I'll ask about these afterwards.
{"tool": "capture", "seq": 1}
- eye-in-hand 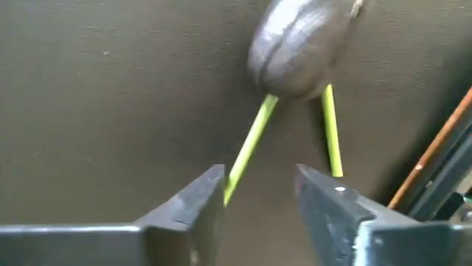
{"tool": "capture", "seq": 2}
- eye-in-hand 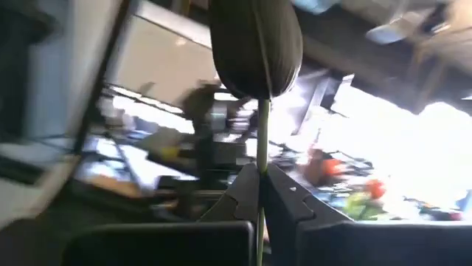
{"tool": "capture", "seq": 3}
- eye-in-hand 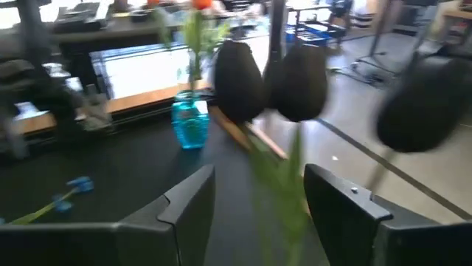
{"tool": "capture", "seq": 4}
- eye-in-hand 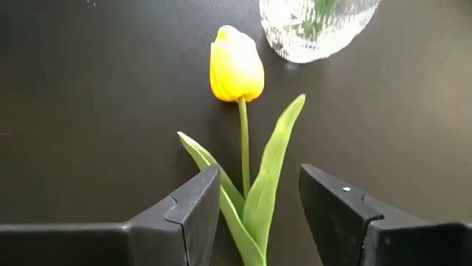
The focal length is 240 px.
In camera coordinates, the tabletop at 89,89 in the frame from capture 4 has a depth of 6.6 inches.
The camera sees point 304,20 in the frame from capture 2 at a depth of 129.8 inches.
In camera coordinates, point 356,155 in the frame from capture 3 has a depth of 73.3 inches.
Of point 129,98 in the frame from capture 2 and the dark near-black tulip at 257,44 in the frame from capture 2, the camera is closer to the dark near-black tulip at 257,44 in the frame from capture 2.
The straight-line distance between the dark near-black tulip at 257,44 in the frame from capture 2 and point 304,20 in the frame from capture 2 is 143.5 inches.
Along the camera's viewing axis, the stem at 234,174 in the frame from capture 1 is 4.5 inches out.
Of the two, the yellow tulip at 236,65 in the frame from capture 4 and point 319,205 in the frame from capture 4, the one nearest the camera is point 319,205 in the frame from capture 4.
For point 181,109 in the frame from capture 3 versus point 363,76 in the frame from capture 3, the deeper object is point 363,76 in the frame from capture 3.
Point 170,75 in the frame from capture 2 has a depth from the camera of 124.7 inches.
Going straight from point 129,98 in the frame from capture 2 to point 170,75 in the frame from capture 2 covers 23.7 inches.
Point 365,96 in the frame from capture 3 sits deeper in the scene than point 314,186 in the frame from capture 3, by 100.2 inches.
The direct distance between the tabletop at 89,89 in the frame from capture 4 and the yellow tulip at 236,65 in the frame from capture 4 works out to 4.2 inches.
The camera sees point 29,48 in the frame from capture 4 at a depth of 6.7 inches.
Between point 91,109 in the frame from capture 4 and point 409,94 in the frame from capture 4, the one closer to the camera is point 91,109 in the frame from capture 4.
